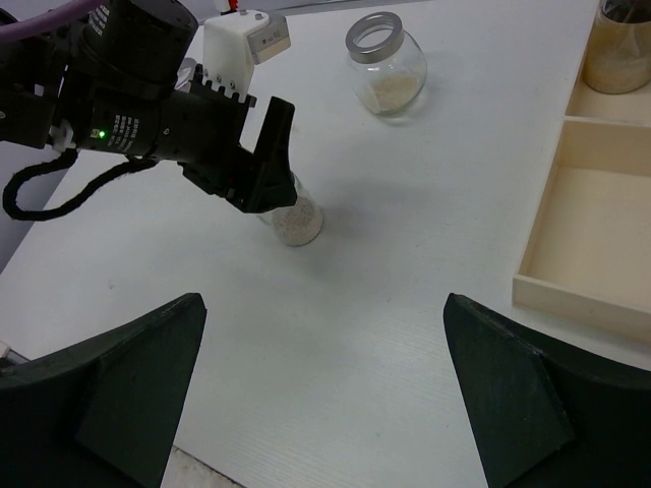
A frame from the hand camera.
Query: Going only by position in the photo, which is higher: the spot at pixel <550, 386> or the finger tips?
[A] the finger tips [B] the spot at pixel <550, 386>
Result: [A] the finger tips
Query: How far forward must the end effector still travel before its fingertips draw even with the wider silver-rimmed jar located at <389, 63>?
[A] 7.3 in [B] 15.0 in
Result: [B] 15.0 in
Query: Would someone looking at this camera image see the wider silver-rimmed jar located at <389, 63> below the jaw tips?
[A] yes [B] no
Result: [B] no
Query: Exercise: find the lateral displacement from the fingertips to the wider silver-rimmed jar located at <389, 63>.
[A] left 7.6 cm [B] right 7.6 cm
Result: [B] right 7.6 cm
